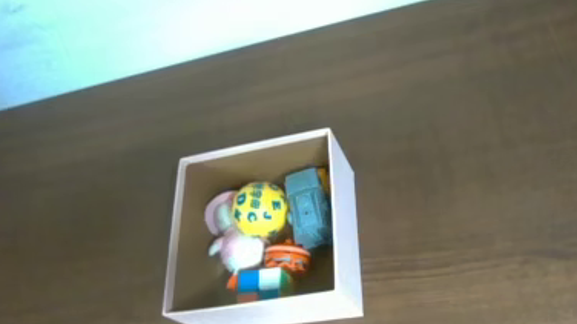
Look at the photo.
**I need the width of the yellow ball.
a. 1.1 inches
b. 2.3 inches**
b

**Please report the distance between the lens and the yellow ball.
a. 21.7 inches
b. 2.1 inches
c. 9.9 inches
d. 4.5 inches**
a

